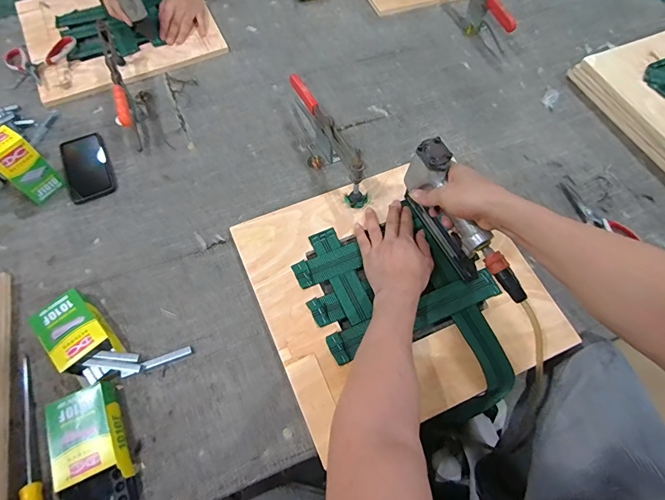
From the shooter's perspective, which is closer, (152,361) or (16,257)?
(152,361)

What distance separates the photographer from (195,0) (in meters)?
0.894

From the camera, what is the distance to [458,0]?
0.949 meters

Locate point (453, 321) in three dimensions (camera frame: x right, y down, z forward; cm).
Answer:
(18.7, 10.9, 56.7)

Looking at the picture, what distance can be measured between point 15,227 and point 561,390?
3.167ft

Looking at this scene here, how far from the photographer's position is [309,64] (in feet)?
2.790

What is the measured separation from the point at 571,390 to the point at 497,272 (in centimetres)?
24.5

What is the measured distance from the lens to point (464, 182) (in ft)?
1.651

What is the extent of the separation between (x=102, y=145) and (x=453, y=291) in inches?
28.67

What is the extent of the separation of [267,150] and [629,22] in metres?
0.958

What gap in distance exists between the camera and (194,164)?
0.727 m

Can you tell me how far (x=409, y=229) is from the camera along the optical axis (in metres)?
0.601

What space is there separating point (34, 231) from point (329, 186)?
0.532 m

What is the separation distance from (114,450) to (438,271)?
0.523m

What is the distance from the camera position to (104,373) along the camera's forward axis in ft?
1.757

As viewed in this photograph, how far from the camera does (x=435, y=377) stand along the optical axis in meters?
0.528

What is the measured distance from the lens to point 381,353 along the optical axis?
1.426 ft

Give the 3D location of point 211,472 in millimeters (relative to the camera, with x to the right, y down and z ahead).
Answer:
(-161, 295, 487)

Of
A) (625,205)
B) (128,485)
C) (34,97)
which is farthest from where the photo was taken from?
(34,97)

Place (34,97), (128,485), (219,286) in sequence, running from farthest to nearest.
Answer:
(34,97) > (219,286) > (128,485)

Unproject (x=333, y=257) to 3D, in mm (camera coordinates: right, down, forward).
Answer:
(2, 13, 613)

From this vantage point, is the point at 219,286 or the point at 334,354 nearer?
the point at 334,354
